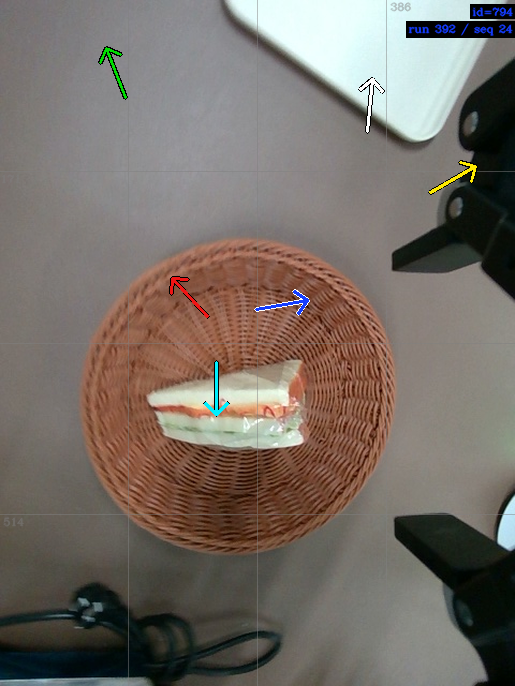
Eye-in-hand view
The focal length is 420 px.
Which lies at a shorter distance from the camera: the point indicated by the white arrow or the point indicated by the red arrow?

the point indicated by the red arrow

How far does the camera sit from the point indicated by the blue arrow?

42.0 cm

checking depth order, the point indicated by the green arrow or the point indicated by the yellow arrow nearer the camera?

the point indicated by the yellow arrow

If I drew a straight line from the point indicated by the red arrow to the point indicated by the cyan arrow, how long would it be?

12.0 cm

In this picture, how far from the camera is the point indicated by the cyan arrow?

34.1 cm

